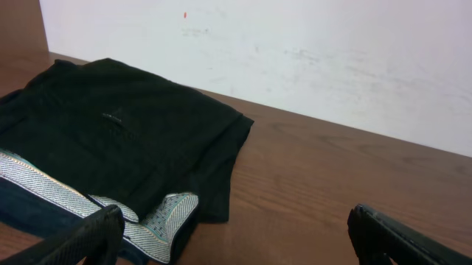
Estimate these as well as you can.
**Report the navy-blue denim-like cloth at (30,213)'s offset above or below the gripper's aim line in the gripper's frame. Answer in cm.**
Move 10.0 centimetres down.

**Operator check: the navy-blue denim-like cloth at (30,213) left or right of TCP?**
Should be left.

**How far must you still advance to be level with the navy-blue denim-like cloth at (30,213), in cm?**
About 10.1 centimetres along the axis.

